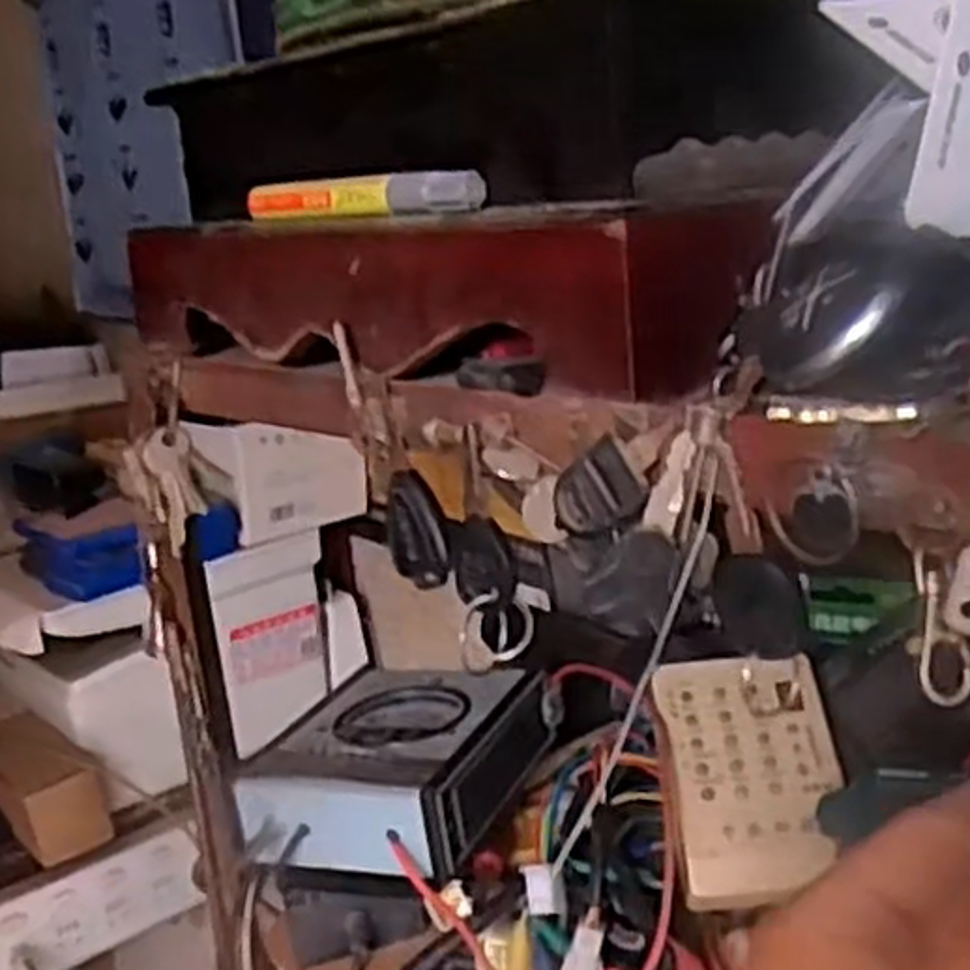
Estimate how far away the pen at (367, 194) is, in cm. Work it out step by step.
Opposite edges: (246, 202), (486, 188)
Physical size parallel to the image plane ~ 9.2 cm
Size in pixels = sqrt((486 - 246)**2 + (202 - 188)**2) = 240 px
Focal length ~ 1250 px
Depth = focal length * physical size / size in pixels = 1250 * 9.2 / 240 = 47.9 cm
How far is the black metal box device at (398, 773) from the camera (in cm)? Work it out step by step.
Opposite edges: (242, 765), (536, 765)
Physical size parallel to the image plane ~ 14.1 cm
Size in pixels = 536 - 242 = 294 px
Depth = focal length * physical size / size in pixels = 1250 * 14.1 / 294 = 59.9 cm
